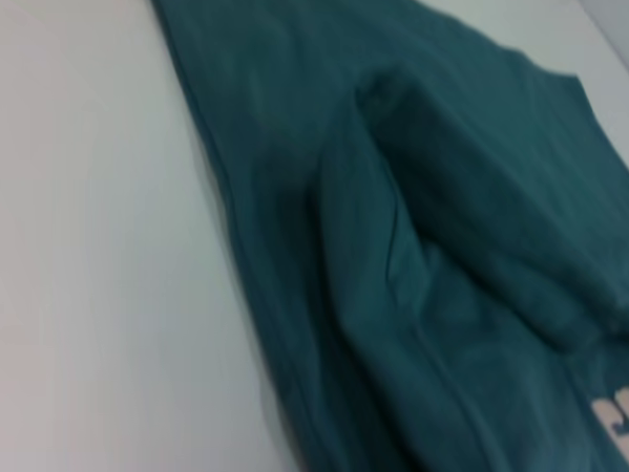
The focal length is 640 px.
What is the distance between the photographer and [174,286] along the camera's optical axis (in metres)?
0.213

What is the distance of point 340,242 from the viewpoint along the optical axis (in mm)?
269

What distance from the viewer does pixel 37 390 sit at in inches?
6.58

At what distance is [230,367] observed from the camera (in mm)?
208

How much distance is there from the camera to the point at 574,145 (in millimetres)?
575

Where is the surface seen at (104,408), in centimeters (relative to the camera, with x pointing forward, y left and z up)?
(17.5, 5.7, -4.7)

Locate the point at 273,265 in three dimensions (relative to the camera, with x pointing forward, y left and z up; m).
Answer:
(0.244, 0.016, -0.011)

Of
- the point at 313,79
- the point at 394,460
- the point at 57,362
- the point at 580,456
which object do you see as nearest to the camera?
the point at 57,362

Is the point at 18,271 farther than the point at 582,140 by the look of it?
No

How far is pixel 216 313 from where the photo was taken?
21.8 centimetres

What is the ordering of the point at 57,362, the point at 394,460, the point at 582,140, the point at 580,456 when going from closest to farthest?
1. the point at 57,362
2. the point at 394,460
3. the point at 580,456
4. the point at 582,140

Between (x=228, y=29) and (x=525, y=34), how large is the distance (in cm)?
49.0

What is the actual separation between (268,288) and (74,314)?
0.235 ft

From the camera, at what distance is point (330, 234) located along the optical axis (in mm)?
271

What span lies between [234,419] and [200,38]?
0.185m

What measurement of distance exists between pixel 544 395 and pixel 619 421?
0.067m

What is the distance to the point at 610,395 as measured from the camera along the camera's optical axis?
0.348 meters

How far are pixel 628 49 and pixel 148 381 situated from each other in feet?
3.269

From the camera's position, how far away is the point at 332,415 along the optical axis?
218 millimetres

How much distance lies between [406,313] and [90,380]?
0.140 metres

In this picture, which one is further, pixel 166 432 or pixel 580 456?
pixel 580 456

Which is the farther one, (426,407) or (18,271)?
(426,407)

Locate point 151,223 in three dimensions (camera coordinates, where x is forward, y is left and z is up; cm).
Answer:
(22.3, 5.7, 0.4)
